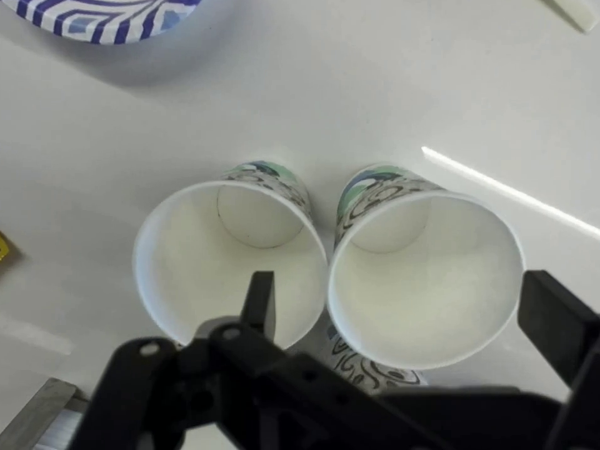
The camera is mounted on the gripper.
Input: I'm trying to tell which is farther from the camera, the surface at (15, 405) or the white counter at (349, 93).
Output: surface at (15, 405)
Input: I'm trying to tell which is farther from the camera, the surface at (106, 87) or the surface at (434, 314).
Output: surface at (106, 87)
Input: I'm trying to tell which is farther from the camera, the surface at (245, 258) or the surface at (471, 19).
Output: surface at (245, 258)
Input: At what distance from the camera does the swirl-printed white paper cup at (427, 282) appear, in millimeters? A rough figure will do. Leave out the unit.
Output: 268
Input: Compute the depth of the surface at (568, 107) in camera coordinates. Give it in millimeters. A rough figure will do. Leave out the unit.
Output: 276
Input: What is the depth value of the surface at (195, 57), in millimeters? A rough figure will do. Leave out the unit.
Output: 278
